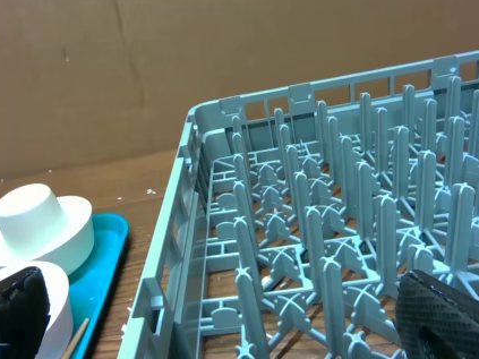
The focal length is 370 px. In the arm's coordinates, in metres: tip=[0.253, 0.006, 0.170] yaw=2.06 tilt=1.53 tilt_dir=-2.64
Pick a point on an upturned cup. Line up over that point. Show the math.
Upturned cup: at (37, 229)
Going straight down, the gripper lands: below the picture
Error right in the picture ≈ -0.215 m
Error up in the picture ≈ 0.224 m
Picture right, in the arm's axes = (cos(yaw), sin(yaw)) = (cos(2.06), sin(2.06)) = (-0.470, 0.883)
Picture up, in the arm's axes = (-sin(yaw), cos(yaw)) = (-0.883, -0.470)
Move = error right × picture right + error up × picture up = -0.215 × (-0.470, 0.883) + 0.224 × (-0.883, -0.470) = (-0.097, -0.295) m
New position = tip + move = (0.253, 0.006) + (-0.097, -0.295) = (0.156, -0.289) m
Distance to move = √((-0.097)² + (-0.295)²) = 0.311 m
Lined up already (within 0.02 m)? 0.311 ≥ 0.02, so no
